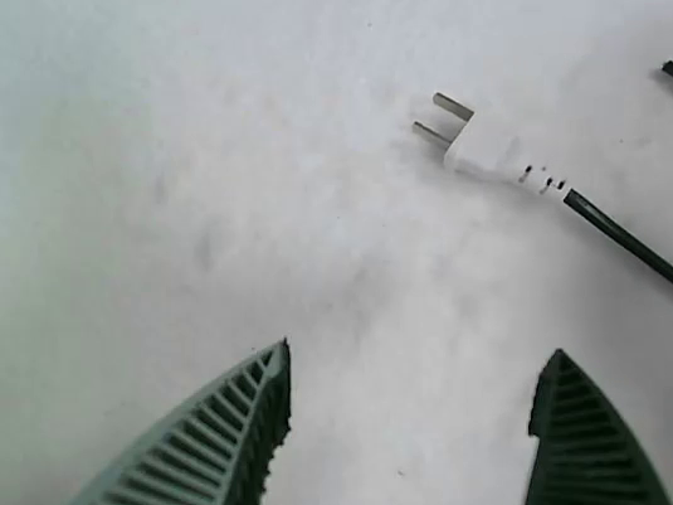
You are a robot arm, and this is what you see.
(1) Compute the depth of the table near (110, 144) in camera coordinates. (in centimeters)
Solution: 17.3 cm
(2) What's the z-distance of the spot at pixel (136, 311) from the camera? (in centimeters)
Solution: 16.3 cm
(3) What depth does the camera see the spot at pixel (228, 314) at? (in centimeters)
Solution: 16.3 cm
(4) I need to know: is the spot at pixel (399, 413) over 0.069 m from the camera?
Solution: yes
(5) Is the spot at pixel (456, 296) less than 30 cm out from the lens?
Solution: yes
